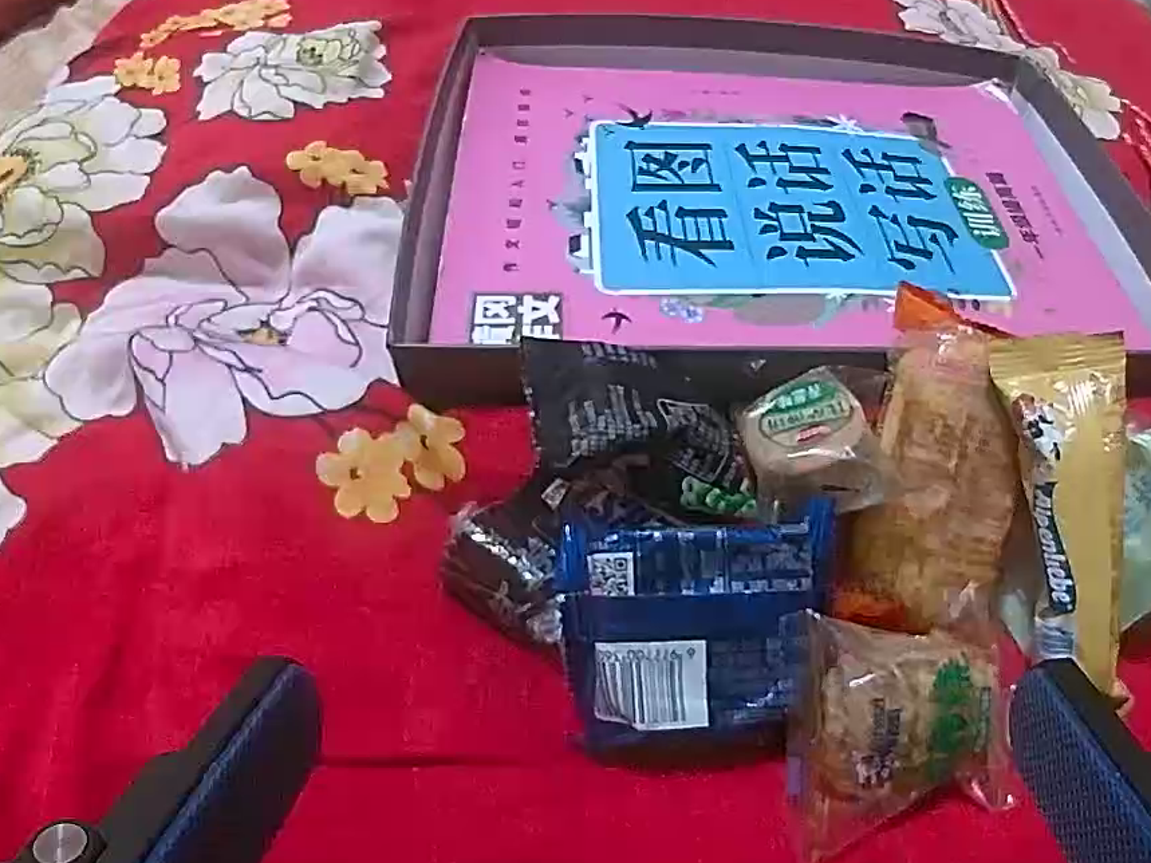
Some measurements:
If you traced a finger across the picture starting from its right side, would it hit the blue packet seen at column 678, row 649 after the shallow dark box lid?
no
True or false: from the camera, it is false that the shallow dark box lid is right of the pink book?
true
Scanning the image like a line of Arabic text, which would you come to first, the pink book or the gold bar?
the gold bar
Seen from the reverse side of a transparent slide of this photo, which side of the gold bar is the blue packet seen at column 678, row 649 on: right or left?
right
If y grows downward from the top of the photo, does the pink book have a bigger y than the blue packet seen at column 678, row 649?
no
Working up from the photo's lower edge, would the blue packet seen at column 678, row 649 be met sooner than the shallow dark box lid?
yes
